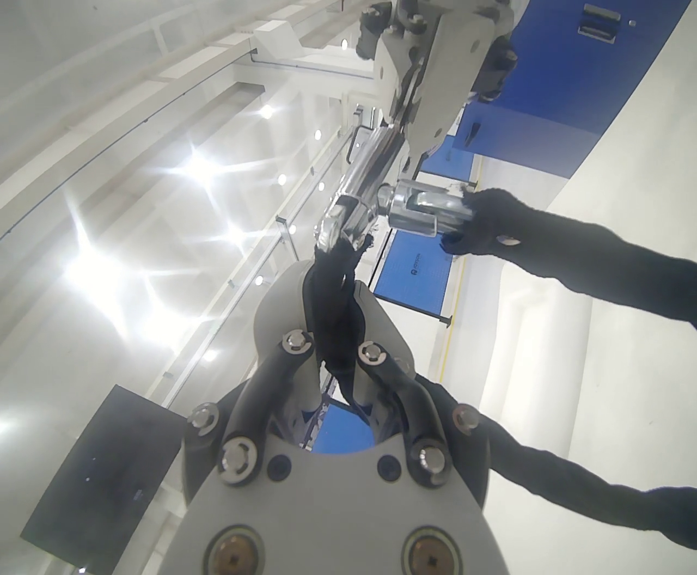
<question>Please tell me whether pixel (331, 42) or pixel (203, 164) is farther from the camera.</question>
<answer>pixel (331, 42)</answer>
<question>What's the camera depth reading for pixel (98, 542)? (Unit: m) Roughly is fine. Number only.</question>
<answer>2.3</answer>
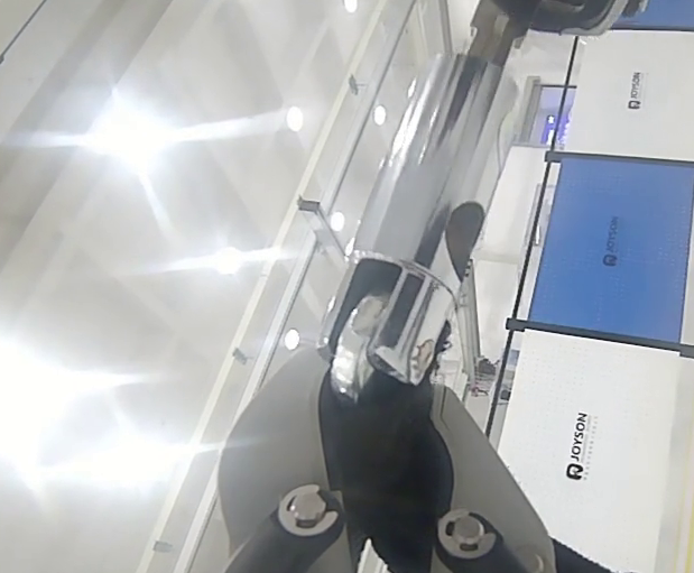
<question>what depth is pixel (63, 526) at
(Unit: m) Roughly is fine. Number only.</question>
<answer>3.7</answer>
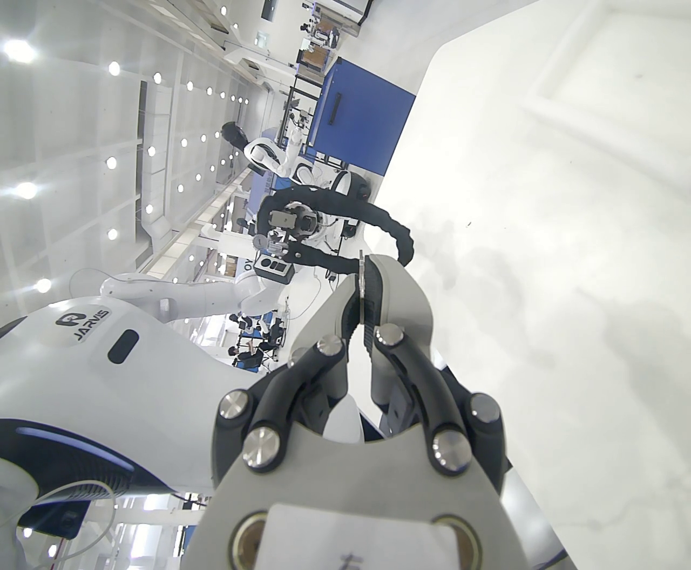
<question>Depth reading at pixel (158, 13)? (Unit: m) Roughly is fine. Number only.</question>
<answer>3.7</answer>
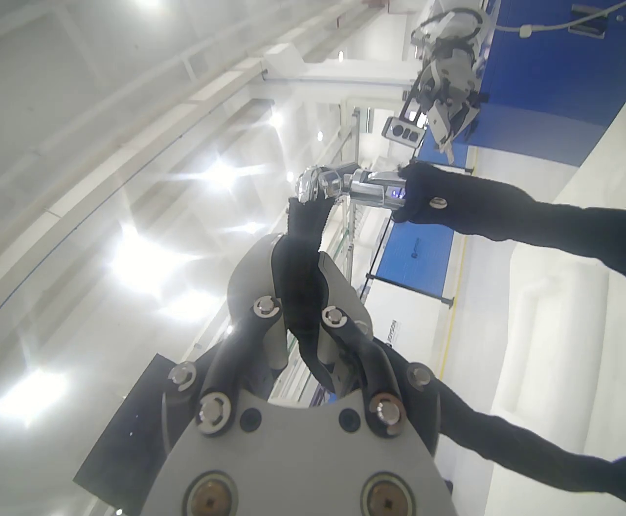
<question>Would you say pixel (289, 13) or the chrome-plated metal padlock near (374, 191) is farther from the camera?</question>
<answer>pixel (289, 13)</answer>
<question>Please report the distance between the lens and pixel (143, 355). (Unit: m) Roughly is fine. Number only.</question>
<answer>3.6</answer>
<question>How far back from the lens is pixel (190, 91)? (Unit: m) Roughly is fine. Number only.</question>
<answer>3.8</answer>
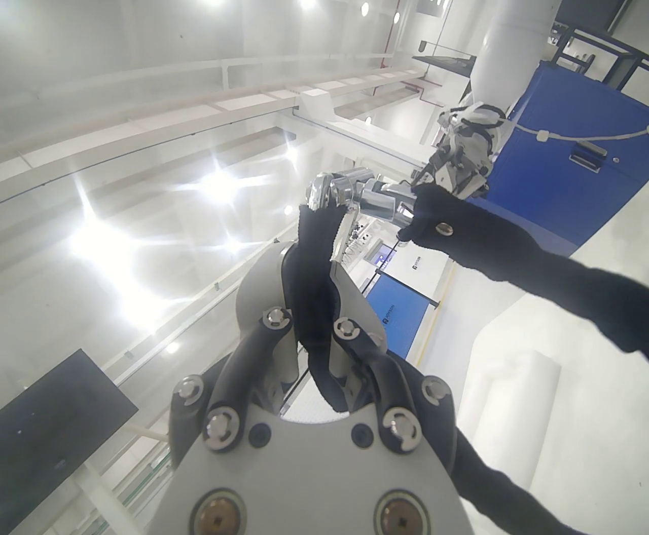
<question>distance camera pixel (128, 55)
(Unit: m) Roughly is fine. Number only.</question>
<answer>2.8</answer>
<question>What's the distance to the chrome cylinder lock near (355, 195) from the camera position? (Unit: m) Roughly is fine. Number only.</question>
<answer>0.1</answer>
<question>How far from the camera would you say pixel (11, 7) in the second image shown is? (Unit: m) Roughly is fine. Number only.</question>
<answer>3.7</answer>
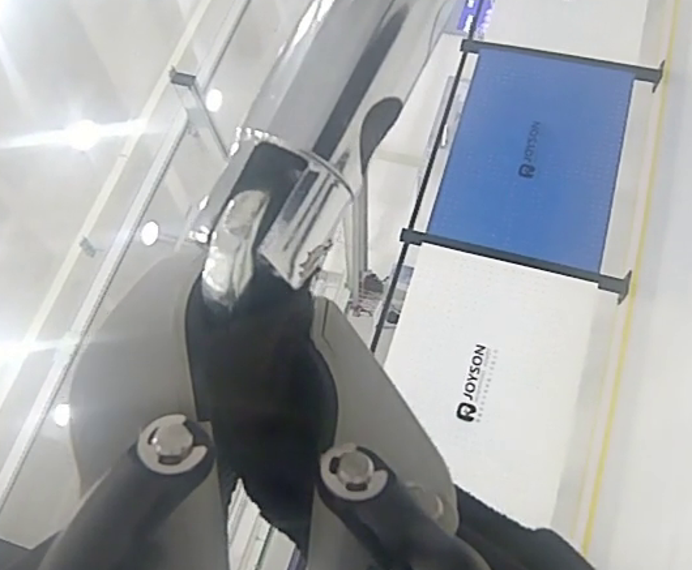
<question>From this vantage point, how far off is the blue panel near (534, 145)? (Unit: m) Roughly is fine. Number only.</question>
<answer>3.7</answer>
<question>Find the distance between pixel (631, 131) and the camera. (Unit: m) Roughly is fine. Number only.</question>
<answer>3.8</answer>
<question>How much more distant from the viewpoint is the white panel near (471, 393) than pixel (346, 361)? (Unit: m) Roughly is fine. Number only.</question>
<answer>3.3</answer>
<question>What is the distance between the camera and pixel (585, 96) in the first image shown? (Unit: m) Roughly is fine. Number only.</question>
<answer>0.7</answer>
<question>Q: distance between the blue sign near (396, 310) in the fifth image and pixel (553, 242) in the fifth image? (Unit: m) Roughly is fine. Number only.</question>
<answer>3.1</answer>
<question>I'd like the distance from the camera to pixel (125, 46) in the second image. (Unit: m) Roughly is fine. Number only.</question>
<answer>4.5</answer>
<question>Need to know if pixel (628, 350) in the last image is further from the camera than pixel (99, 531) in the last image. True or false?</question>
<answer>true</answer>
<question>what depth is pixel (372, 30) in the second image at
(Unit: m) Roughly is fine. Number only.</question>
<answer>5.9</answer>
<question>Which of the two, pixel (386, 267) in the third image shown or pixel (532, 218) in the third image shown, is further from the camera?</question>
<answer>pixel (532, 218) in the third image shown</answer>
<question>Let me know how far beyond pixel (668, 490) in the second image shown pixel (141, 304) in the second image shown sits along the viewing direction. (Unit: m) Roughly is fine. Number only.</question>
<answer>1.4</answer>
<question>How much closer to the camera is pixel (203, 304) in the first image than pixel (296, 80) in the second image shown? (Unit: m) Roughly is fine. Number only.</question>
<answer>1.4</answer>
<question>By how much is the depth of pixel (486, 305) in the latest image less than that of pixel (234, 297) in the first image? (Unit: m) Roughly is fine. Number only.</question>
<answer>0.9</answer>
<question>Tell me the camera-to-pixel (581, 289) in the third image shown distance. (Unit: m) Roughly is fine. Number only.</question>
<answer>0.3</answer>
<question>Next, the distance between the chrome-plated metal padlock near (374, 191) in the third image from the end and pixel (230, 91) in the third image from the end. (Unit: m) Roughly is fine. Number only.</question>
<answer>4.9</answer>
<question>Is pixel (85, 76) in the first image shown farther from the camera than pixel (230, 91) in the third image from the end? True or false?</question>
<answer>false</answer>
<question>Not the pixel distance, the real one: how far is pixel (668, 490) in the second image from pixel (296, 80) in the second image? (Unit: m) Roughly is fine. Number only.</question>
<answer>4.7</answer>
